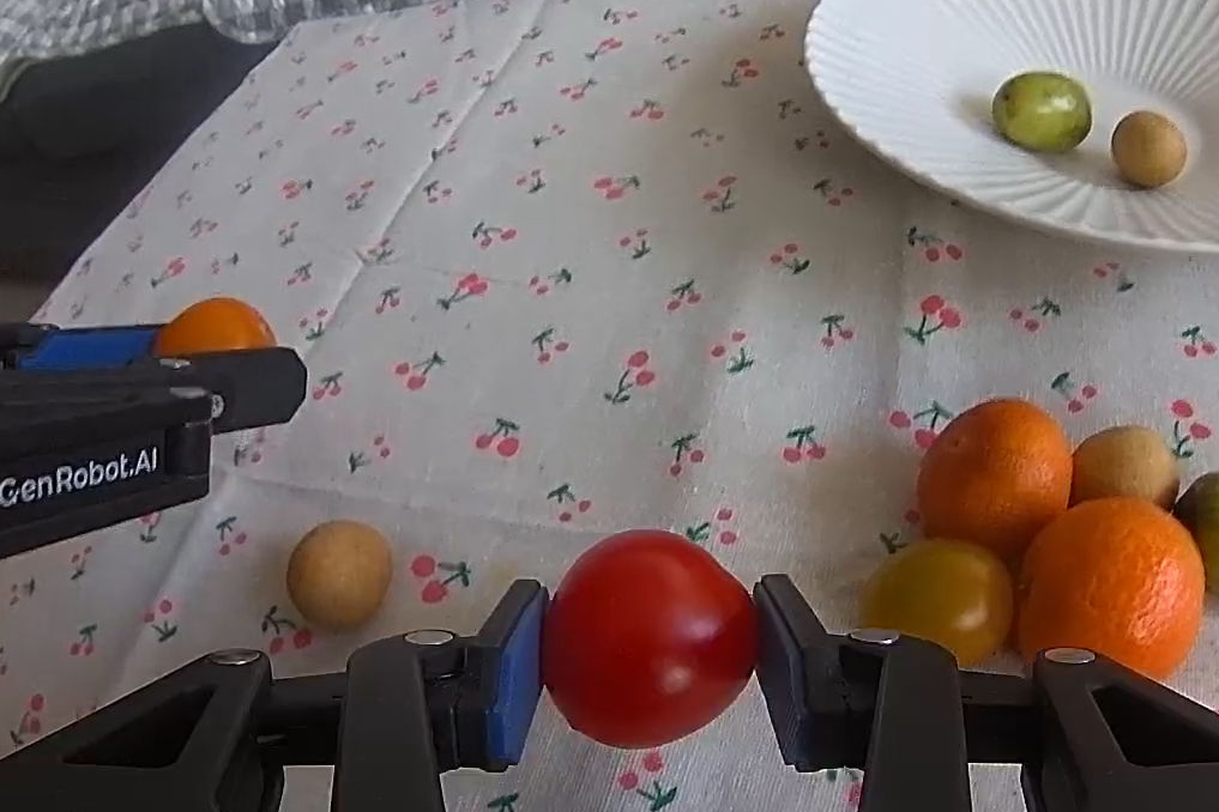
Q1. In photo terms, if a rope tied to the yellow tomato near (941, 599) is pulled leftwards, does the yellow tomato near (941, 599) move toward the centre or away from the centre?
A1. toward the centre

Q2. Suppose the lone brown fruit near (341, 573) leans over sideways onto the red tomato near (652, 636). Which side of the lone brown fruit near (341, 573) should be propped, left or right, camera's view?
A2. right

Q3. A tight bounding box around the lone brown fruit near (341, 573) must grow to also include the red tomato near (652, 636). Which side edge has to be pushed outward, the left or right one?
A3. right

Q4. If the red tomato near (652, 636) and the small brown fruit near (1148, 147) swapped places, would the red tomato near (652, 636) end up farther from the camera than it is now?
A4. yes

